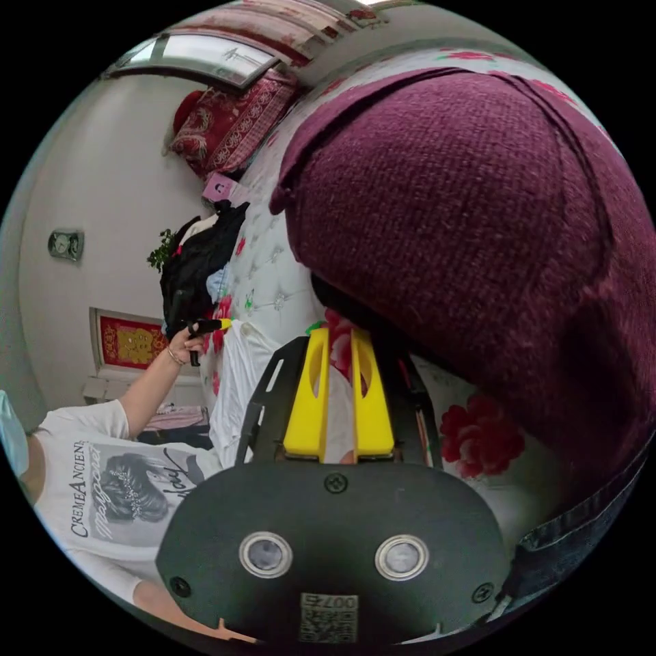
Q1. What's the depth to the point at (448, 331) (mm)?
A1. Depth: 84 millimetres.

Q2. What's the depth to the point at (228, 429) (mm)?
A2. Depth: 522 millimetres.

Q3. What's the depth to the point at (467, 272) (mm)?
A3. Depth: 71 millimetres.

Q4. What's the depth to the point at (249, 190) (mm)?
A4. Depth: 902 millimetres.

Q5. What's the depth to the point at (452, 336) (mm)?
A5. Depth: 84 millimetres.

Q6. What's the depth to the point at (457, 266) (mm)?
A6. Depth: 73 millimetres.

